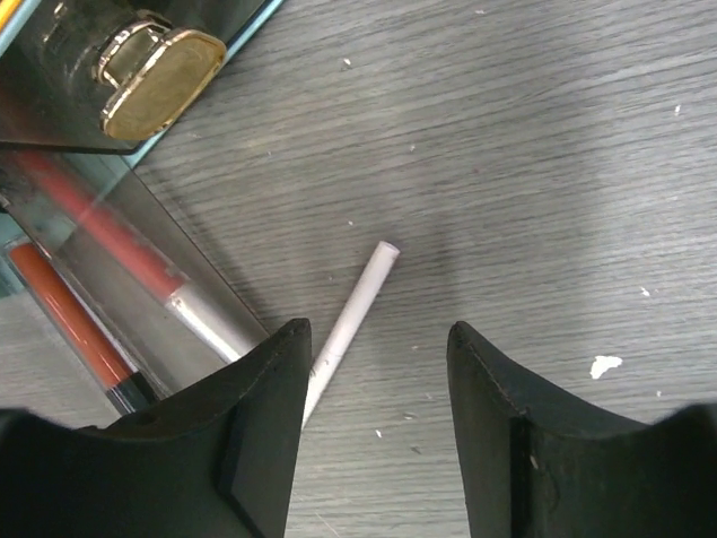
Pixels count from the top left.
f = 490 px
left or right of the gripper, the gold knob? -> Left for the gold knob.
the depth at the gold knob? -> Looks like 4.8 inches.
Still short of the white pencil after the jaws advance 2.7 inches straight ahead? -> no
